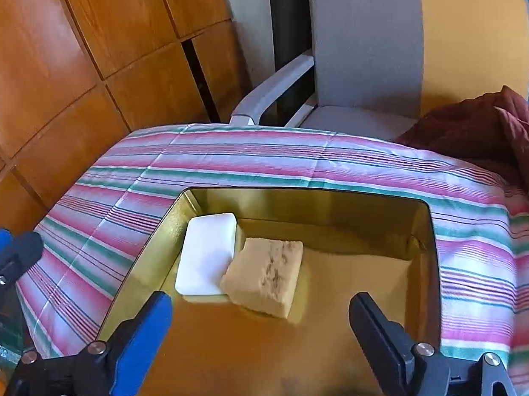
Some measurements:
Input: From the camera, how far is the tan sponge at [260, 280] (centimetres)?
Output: 22.4 cm.
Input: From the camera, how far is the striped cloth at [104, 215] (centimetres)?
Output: 42.1 cm.
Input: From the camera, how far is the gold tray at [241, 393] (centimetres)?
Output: 19.3 cm.
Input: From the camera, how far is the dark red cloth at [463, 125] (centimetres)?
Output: 31.3 cm.
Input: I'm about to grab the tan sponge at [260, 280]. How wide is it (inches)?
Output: 2.5 in.
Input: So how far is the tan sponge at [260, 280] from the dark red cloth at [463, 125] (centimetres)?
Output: 40.6 cm.
